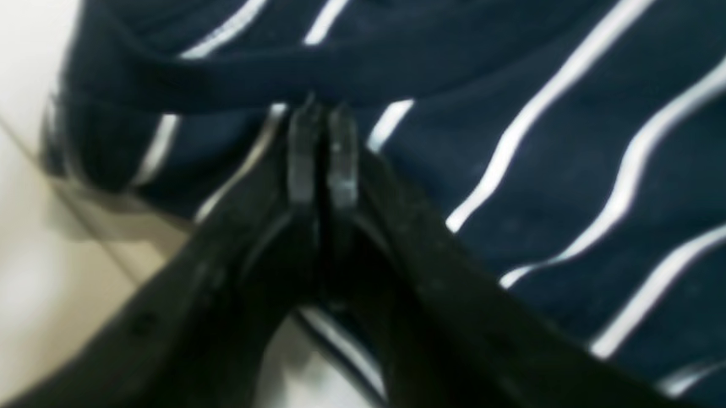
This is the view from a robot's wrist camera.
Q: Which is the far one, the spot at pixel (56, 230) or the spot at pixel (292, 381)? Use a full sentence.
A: Out of the spot at pixel (56, 230) and the spot at pixel (292, 381), the one further from the camera is the spot at pixel (292, 381).
